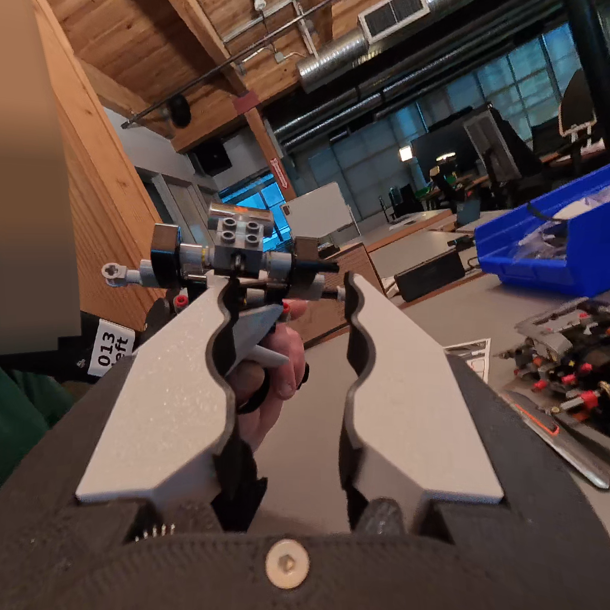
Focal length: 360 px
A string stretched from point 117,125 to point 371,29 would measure 9.7 ft.
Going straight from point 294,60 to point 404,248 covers 14.9 ft.
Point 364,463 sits 0.2 ft from the camera.
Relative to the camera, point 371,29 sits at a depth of 13.5 ft.
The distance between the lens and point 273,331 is 0.8 ft.
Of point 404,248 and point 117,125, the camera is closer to point 404,248.
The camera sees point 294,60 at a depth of 15.9 ft.
